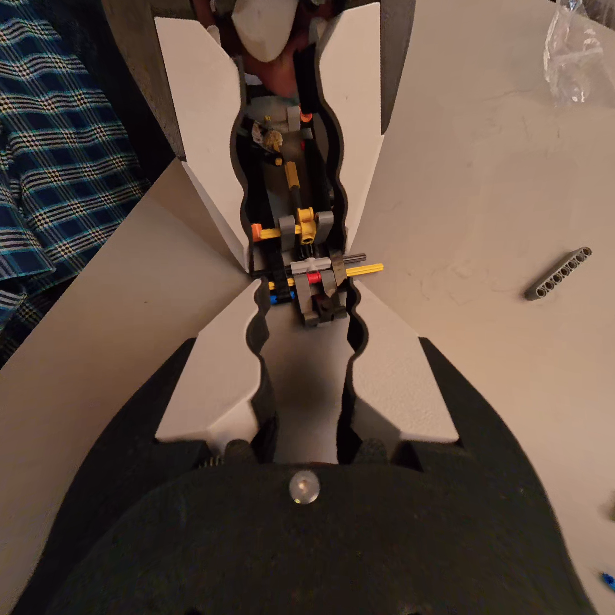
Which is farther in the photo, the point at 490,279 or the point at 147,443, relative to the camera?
the point at 490,279

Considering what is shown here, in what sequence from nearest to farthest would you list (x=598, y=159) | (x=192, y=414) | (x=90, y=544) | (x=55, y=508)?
(x=90, y=544), (x=192, y=414), (x=55, y=508), (x=598, y=159)

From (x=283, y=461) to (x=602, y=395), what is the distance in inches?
7.78

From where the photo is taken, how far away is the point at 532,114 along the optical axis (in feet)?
0.67

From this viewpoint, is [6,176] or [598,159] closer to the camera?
[6,176]

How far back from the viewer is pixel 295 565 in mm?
40

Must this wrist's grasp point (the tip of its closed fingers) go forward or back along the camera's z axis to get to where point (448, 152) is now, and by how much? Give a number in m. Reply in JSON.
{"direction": "forward", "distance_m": 0.038}

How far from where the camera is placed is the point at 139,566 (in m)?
0.04

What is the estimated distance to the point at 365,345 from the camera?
0.09 metres

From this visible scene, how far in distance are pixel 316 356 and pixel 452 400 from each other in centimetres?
8.7

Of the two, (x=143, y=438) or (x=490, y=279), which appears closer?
(x=143, y=438)

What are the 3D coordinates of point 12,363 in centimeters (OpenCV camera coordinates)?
(-15.6, 3.0, 13.7)

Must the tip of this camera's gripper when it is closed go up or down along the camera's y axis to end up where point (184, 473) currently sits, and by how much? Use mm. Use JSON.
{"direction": "down", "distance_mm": 50}

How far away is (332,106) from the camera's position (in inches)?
4.11

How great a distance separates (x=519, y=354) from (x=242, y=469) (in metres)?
0.18

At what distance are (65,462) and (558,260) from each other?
0.32m

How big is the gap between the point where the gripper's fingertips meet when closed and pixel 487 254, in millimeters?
125

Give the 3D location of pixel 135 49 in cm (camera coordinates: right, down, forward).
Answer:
(-5.6, -8.5, 8.5)

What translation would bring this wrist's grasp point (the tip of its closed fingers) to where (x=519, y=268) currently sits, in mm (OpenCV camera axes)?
(142, -11, 21)

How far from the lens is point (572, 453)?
0.15m

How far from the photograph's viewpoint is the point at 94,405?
13.5 cm

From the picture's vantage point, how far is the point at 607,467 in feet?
0.49

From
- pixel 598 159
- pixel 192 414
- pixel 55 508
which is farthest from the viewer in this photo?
pixel 598 159

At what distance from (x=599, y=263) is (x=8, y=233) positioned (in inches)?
13.39

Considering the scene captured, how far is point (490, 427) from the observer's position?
2.52 inches

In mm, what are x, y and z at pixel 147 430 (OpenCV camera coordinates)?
(-39, 30, 62)

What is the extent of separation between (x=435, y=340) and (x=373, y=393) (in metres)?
0.11
